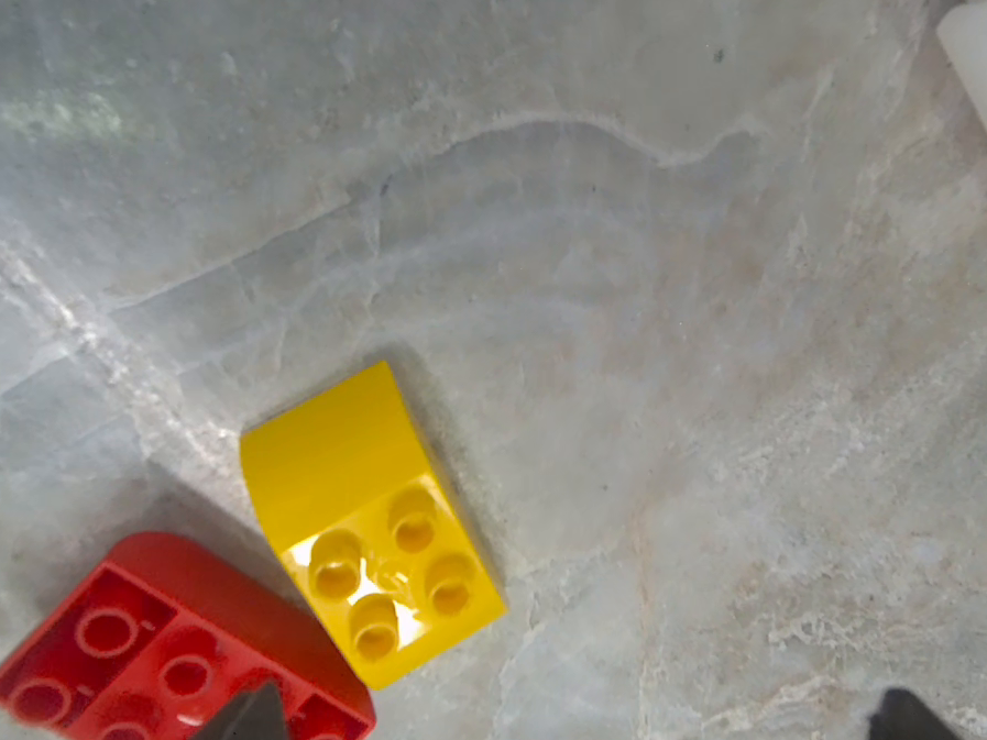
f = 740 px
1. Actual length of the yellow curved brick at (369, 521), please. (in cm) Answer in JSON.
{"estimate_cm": 6}
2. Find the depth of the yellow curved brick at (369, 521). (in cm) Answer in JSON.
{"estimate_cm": 14}
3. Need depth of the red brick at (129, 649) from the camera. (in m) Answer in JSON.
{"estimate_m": 0.14}
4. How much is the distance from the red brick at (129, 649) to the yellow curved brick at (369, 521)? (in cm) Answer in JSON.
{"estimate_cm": 5}
